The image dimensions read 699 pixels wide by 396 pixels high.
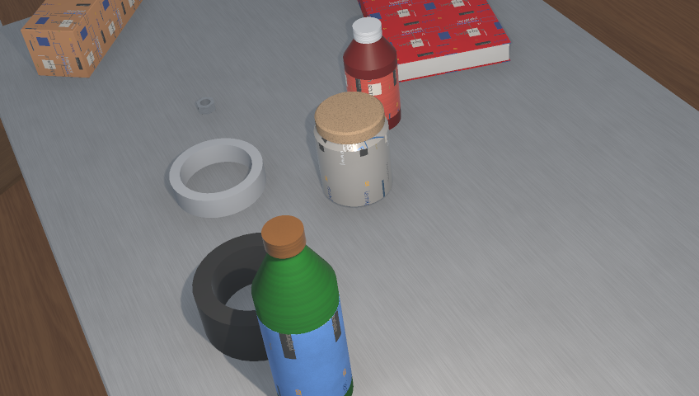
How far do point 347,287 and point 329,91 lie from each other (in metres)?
0.307

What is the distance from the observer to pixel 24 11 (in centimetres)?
277.9

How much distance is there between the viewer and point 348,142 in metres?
0.864

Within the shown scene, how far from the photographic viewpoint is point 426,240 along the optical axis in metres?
0.882

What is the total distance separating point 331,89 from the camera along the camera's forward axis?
3.527ft

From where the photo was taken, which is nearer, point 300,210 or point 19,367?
point 300,210

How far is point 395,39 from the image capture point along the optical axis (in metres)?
1.092

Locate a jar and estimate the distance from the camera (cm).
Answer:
(354, 148), 86.8 cm

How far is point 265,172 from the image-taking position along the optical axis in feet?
3.164

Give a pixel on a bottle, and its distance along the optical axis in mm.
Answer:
(373,67), 950 mm

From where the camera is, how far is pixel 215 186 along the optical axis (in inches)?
38.18

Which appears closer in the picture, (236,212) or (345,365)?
(345,365)

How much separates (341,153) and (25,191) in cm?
149.4

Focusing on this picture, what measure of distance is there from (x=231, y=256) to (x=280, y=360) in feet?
0.518

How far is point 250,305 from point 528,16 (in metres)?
0.545

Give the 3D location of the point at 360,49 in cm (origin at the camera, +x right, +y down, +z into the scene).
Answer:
(1.2, -15.4, 94.9)

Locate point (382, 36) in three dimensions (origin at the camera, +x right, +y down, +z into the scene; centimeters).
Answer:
(3.4, -16.8, 95.6)

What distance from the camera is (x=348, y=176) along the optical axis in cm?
89.1

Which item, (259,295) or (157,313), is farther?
(157,313)
